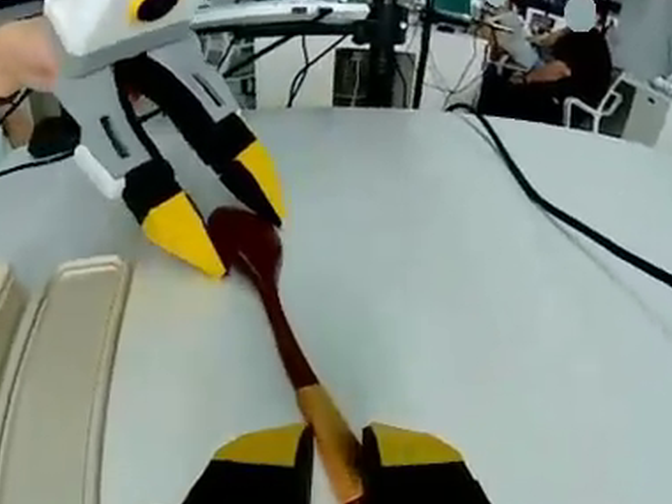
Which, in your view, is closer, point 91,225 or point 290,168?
point 91,225

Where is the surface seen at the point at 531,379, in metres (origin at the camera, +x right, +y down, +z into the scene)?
(0.087, 0.056, 0.142)

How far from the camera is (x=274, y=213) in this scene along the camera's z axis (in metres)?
0.209

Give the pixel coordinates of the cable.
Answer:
(633, 262)

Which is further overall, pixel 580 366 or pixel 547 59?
pixel 547 59

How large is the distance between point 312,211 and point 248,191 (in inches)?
1.90

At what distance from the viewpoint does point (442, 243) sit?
0.217 metres

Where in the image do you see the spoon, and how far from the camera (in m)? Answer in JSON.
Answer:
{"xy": [283, 329], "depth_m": 0.152}

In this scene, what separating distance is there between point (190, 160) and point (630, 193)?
0.442m

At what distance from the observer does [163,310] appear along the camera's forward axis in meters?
0.166

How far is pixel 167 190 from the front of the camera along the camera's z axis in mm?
162

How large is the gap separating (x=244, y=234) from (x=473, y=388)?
5.38 inches

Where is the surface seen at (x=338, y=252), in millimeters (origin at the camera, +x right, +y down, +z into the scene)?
(1, 0, 206)

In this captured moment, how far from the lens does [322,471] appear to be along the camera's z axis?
118mm

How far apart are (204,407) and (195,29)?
342 millimetres

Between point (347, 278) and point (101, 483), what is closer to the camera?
point (101, 483)

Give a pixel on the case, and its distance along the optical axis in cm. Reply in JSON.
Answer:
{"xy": [43, 382], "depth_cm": 12.4}

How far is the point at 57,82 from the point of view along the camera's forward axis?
0.423ft

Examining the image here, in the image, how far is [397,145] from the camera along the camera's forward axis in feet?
1.081

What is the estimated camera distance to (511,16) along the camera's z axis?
181.0cm
